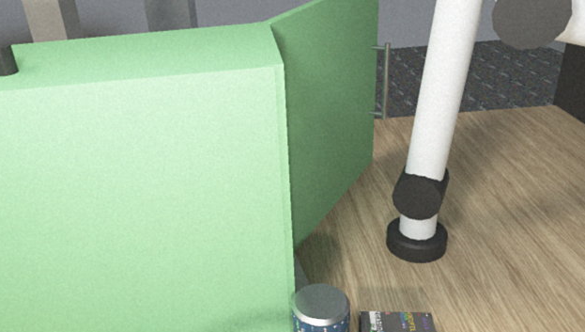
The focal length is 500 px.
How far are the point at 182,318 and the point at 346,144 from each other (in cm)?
48.8

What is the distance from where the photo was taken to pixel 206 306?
0.585 m

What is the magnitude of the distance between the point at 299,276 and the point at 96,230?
0.359 meters

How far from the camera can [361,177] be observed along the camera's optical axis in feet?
3.480

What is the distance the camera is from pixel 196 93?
1.522ft

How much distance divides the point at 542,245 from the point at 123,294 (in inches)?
25.99

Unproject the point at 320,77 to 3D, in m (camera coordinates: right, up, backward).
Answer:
(0.044, 0.139, -0.792)

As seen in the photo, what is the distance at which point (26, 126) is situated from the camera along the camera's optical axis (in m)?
0.458

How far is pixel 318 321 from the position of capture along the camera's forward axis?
0.536 m

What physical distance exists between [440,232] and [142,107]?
546 mm

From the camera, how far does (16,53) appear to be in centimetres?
56.7

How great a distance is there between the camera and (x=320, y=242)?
0.865 metres

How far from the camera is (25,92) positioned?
44.3 cm

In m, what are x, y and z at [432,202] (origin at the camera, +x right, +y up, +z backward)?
(0.206, -0.054, -0.752)
